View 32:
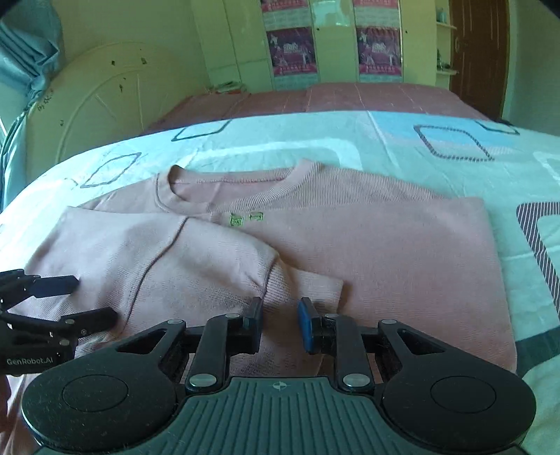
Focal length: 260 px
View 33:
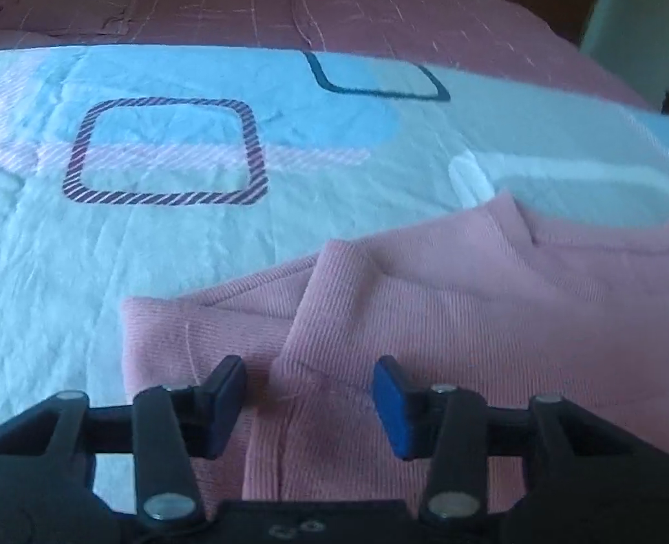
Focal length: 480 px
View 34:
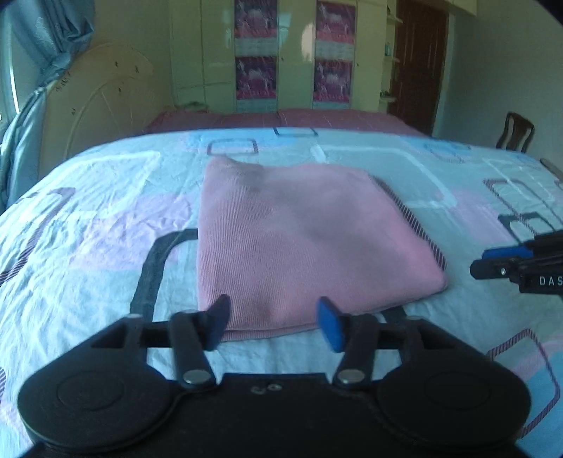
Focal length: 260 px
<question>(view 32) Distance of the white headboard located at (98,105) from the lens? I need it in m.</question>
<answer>Approx. 0.911 metres.</answer>
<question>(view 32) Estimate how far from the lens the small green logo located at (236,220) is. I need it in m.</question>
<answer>Approx. 0.229 metres.</answer>
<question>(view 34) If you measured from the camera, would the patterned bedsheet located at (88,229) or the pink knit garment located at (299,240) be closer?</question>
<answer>The pink knit garment.</answer>
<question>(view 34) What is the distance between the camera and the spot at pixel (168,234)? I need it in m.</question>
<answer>Approx. 0.302 metres.</answer>
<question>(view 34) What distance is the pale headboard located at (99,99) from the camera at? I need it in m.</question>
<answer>Approx. 0.875 metres.</answer>
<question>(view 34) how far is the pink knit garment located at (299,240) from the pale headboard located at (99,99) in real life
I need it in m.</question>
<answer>Approx. 1.234 metres.</answer>
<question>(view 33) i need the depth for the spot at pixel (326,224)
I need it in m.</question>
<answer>Approx. 0.231 metres.</answer>
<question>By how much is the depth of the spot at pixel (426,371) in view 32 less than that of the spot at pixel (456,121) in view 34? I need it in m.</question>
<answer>2.544 metres.</answer>
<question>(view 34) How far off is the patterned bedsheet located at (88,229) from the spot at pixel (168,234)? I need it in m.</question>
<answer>Approx. 0.130 metres.</answer>
